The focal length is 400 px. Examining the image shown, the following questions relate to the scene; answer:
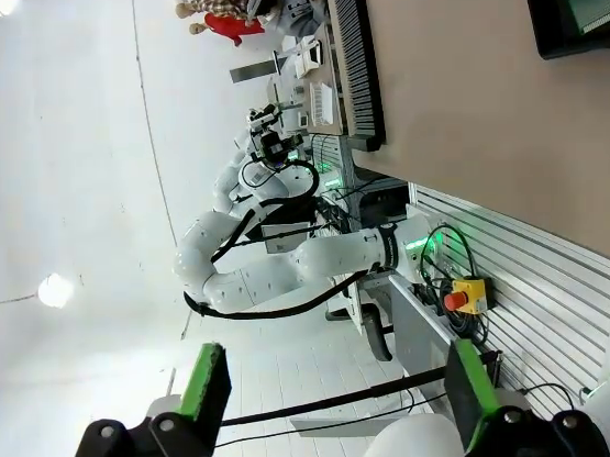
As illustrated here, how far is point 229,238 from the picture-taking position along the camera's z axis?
1.17 meters

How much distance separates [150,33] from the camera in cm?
429.6

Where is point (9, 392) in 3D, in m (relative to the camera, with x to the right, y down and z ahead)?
(-3.761, 2.025, 3.671)

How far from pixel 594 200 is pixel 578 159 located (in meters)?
0.04

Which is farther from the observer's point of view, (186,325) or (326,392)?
(186,325)

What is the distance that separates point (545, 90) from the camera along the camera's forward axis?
342 mm

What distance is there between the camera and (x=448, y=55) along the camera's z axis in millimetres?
521

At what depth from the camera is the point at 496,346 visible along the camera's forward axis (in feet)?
2.65

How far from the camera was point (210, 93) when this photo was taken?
4802 millimetres

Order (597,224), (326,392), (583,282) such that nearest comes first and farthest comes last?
(597,224), (583,282), (326,392)

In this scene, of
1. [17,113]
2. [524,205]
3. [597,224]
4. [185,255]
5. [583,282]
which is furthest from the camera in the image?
[17,113]

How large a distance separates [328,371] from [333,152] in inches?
98.21

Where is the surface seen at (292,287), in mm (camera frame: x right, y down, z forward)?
(-34, 160, 1069)

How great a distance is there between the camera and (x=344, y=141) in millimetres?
2066

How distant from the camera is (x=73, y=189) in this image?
4.68m

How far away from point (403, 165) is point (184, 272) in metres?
0.65

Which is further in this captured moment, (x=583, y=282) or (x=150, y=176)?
(x=150, y=176)

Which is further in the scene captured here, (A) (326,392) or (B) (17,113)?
(B) (17,113)

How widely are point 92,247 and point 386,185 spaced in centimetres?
447.0

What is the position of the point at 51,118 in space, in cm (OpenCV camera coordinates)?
(-333.9, -145.4, 430.2)

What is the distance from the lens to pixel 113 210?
495.4cm

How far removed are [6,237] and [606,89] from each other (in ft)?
20.52

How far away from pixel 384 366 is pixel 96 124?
451.7 cm
